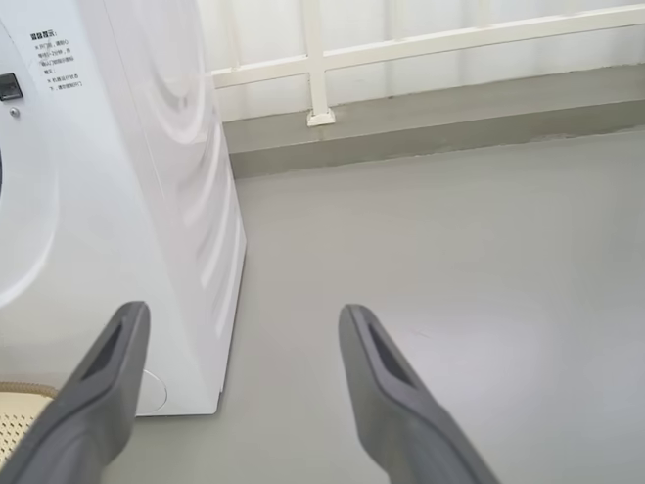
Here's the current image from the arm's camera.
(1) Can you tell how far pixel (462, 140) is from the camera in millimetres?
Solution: Pixel (462, 140) sits 1149 millimeters from the camera.
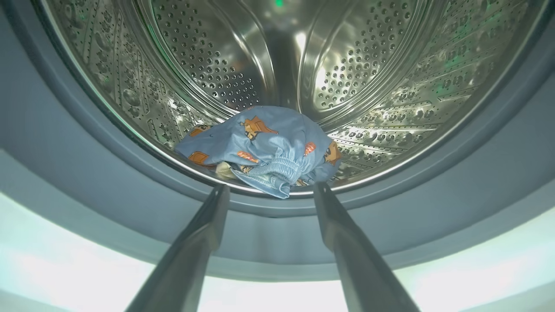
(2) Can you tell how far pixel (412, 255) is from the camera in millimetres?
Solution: Pixel (412, 255) sits 136 millimeters from the camera.
